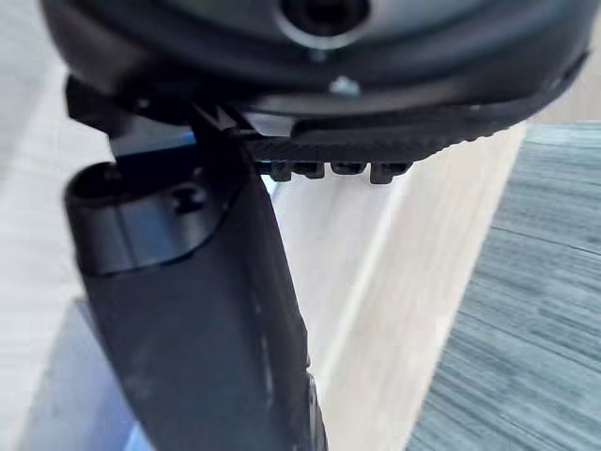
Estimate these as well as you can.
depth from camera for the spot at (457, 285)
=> ~20.4 inches.
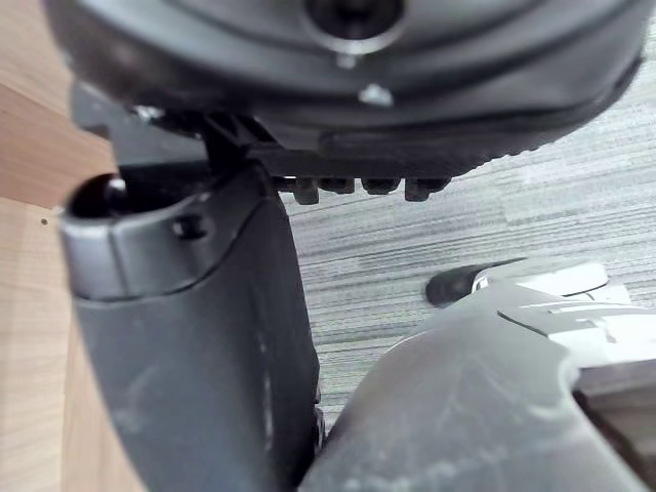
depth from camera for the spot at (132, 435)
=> ~2.1 inches.
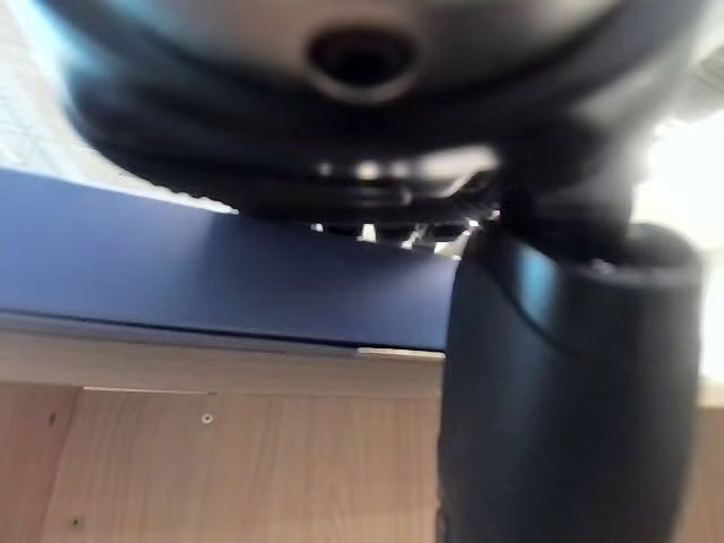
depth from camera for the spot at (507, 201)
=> ~2.1 inches.
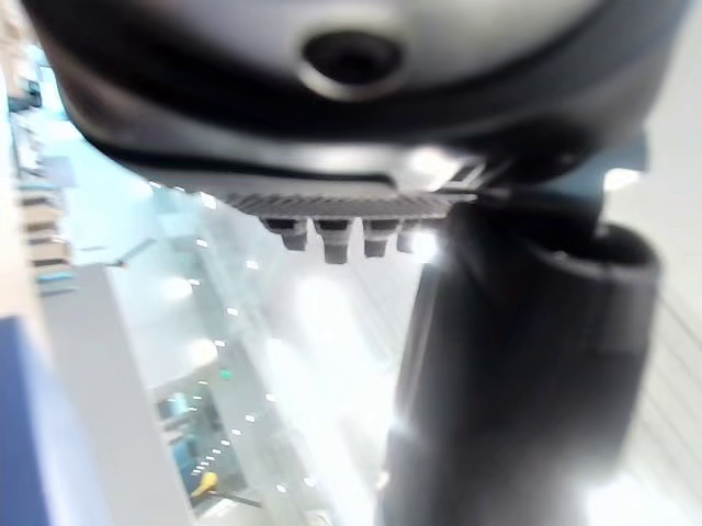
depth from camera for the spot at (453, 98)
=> ~1.7 inches.
